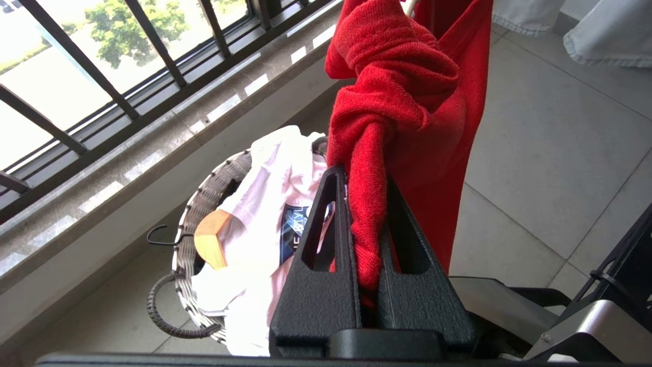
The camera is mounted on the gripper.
Is the spot at (553, 140) further away from the camera than the spot at (12, 176)?

yes

Tell me how far into the scene the spot at (512, 185) sits, measured from the camera. [centimetres]

99.2 centimeters

Work out which of the spot at (526, 113) and the spot at (162, 22) is closer to the camera.

the spot at (162, 22)

which one closer to camera, the spot at (188, 280) or the spot at (257, 137)?

the spot at (188, 280)

Could you tell me how far apart the spot at (162, 22) and the spot at (188, 280) really are? [centimetres]

52.7 centimeters

distance the spot at (512, 185) and the spot at (553, 140)
[centimetres]

22.8 centimeters

